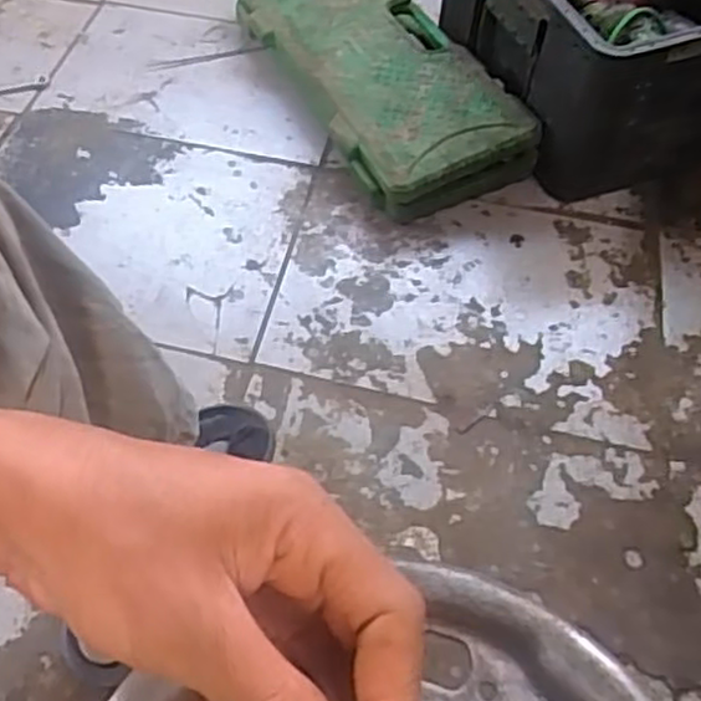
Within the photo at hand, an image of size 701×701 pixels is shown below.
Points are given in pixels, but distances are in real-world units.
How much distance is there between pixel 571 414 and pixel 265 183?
1.461 feet

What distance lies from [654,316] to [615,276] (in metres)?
0.061

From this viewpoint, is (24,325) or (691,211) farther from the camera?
(691,211)

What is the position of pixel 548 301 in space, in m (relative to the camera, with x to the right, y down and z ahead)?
(0.210, -0.055, 0.923)

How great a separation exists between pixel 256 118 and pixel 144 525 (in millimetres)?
924

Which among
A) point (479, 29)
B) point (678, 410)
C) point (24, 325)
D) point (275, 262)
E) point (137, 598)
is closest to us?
point (137, 598)

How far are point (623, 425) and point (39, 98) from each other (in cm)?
82.4

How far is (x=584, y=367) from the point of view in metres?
0.880

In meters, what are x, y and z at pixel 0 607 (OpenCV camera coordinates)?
(-0.292, 0.211, 0.715)

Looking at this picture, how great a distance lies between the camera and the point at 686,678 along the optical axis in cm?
71.5

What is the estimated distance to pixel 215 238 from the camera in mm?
957

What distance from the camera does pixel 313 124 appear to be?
40.96 inches

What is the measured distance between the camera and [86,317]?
48.3cm

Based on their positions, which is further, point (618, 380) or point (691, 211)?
point (691, 211)

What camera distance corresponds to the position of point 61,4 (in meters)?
1.229

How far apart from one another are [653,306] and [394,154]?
0.322 meters

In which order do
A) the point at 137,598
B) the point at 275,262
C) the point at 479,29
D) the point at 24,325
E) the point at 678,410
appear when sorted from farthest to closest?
the point at 479,29
the point at 275,262
the point at 678,410
the point at 24,325
the point at 137,598

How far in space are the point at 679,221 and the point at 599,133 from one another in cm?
15.2

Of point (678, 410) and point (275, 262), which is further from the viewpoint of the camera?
point (275, 262)

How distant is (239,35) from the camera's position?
116.2cm

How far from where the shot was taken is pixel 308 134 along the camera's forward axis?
3.423ft

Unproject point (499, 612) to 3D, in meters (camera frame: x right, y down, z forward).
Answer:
(0.072, 0.127, 0.445)

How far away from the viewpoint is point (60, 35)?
46.12 inches
